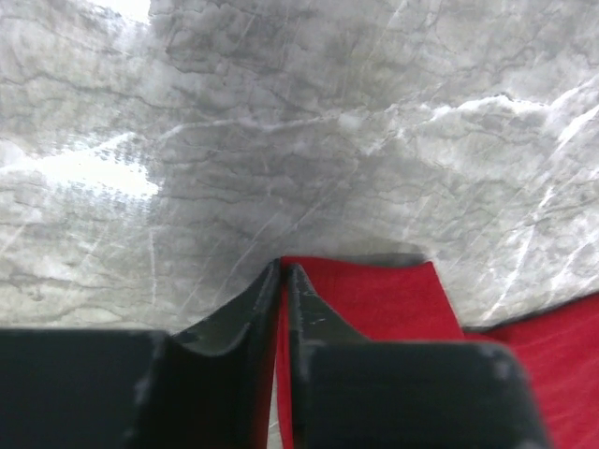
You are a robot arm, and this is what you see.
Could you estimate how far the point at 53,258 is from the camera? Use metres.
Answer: 0.129 metres
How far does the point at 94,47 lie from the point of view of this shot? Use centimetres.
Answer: 10.2 centimetres
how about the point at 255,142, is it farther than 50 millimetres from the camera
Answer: yes
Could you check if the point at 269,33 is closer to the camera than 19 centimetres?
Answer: yes
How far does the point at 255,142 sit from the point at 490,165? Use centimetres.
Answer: 9.8 centimetres
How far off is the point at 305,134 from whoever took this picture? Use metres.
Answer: 0.128 metres
